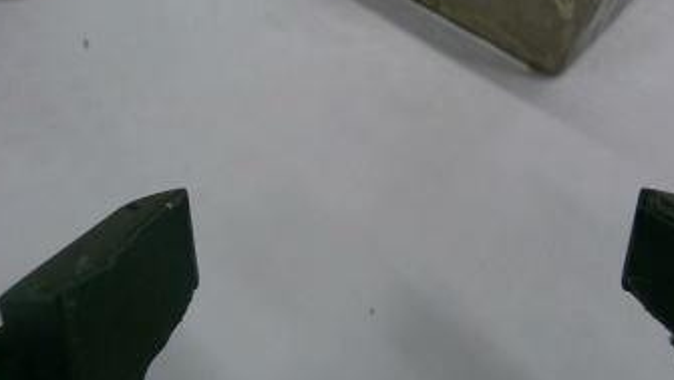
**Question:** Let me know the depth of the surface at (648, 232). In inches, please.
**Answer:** 3.0 inches

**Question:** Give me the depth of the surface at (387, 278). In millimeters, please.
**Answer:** 162 millimeters

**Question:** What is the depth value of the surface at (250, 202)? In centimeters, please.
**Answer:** 18.2 centimeters

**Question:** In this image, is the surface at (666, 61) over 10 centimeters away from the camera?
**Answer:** Yes

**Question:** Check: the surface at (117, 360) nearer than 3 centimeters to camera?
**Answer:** No

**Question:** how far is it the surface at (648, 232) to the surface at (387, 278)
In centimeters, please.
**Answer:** 9.8 centimeters

